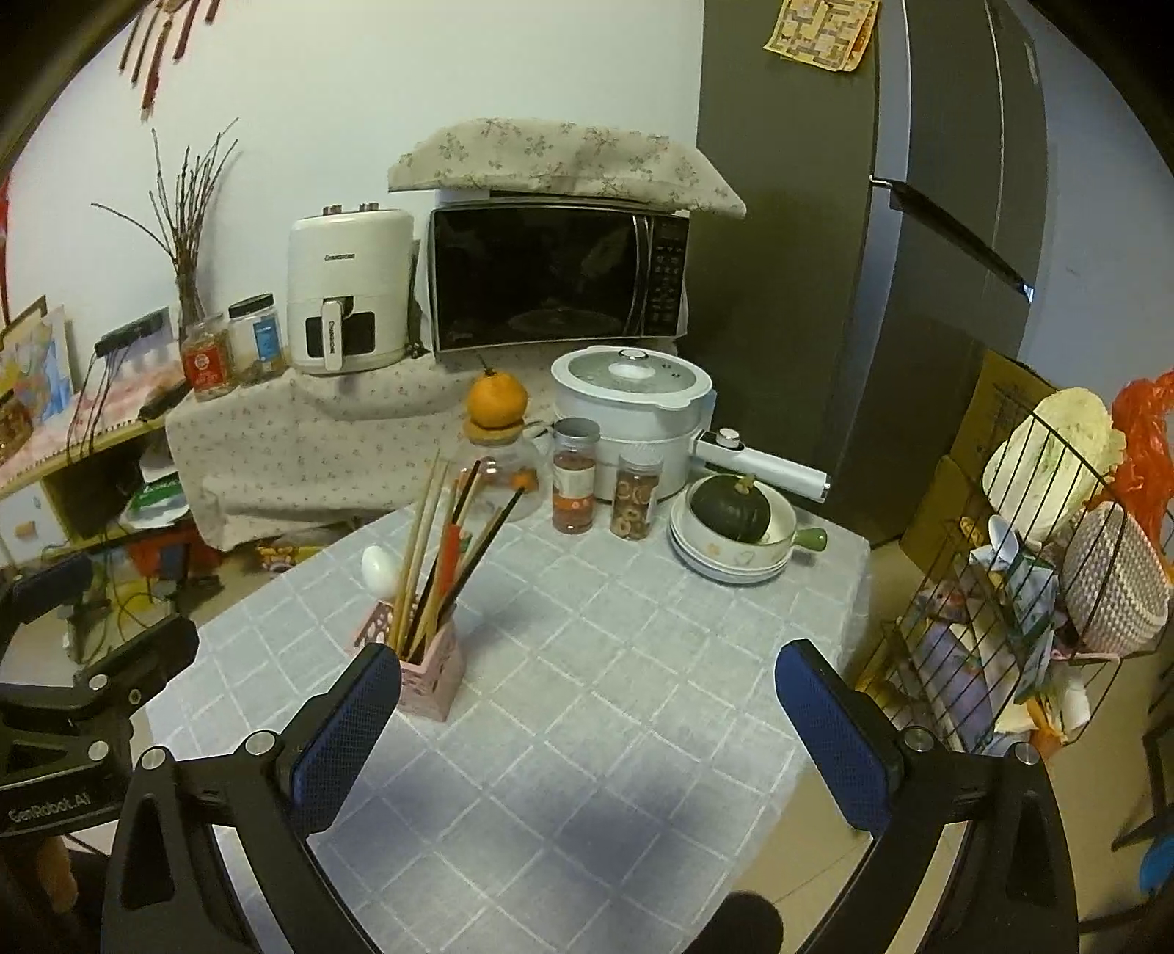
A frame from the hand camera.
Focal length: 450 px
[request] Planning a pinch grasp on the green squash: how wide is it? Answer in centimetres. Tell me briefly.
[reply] In reality, the green squash is 10.0 centimetres wide.
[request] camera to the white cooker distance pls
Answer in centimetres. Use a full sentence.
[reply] Looking through the camera, the white cooker is about 54.8 centimetres away.
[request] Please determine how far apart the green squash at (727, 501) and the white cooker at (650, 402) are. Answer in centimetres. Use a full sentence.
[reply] The green squash at (727, 501) and the white cooker at (650, 402) sit about 15.4 centimetres from each other.
